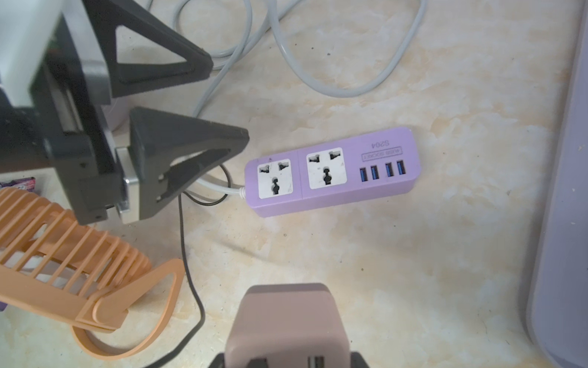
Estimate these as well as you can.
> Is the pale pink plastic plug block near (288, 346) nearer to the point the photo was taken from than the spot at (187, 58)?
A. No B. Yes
B
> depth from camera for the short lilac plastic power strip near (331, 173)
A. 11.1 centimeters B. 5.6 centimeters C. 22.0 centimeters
C
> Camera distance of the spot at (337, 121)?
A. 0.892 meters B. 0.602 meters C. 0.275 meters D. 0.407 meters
C
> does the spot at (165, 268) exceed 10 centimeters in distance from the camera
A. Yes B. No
A
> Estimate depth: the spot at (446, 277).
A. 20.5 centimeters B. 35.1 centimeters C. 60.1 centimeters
A
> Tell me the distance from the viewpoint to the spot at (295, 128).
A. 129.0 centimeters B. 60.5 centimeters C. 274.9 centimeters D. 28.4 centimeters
D
